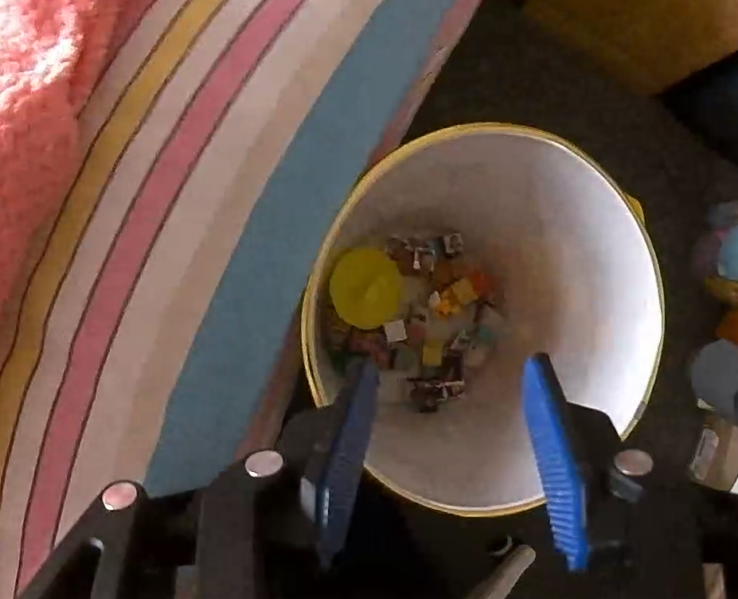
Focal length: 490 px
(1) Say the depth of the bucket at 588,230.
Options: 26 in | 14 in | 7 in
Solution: 14 in
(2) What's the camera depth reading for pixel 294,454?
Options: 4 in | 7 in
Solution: 4 in
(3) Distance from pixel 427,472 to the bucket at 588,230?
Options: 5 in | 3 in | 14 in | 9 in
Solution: 9 in
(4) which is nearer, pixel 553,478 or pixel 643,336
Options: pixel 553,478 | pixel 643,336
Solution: pixel 553,478
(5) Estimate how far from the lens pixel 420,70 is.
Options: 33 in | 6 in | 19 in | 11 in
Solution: 11 in
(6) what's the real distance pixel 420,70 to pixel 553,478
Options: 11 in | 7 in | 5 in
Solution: 11 in
